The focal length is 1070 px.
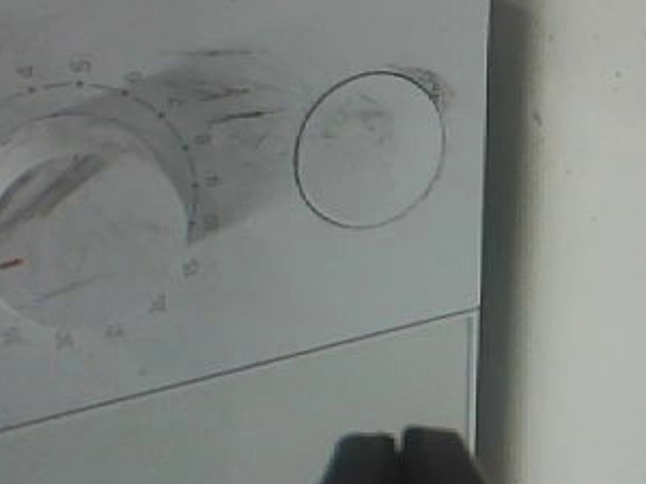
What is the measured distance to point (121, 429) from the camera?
0.238 m

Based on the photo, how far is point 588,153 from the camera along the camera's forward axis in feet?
0.777

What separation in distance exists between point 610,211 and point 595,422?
0.179 feet

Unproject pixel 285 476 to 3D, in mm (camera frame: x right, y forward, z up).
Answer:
(-9, 261, -57)

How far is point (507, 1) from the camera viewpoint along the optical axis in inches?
10.16

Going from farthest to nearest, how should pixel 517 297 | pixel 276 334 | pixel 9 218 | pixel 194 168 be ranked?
pixel 517 297, pixel 276 334, pixel 194 168, pixel 9 218

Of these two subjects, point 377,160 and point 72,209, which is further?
point 377,160

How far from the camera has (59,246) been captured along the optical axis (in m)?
0.197

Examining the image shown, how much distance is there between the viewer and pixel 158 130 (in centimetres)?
21.3

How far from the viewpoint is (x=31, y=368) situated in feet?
0.734

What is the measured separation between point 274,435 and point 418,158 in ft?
0.242

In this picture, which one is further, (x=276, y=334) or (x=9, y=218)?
(x=276, y=334)

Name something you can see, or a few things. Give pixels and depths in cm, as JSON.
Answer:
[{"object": "button", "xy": [369, 149], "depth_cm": 23.3}]

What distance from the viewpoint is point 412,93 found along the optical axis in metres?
0.232

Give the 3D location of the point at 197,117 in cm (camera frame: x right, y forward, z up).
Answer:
(-2.5, 21.5, 2.5)

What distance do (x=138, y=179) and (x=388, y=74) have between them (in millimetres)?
61

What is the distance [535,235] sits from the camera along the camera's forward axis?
0.265 m

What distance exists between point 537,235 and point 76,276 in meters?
0.117
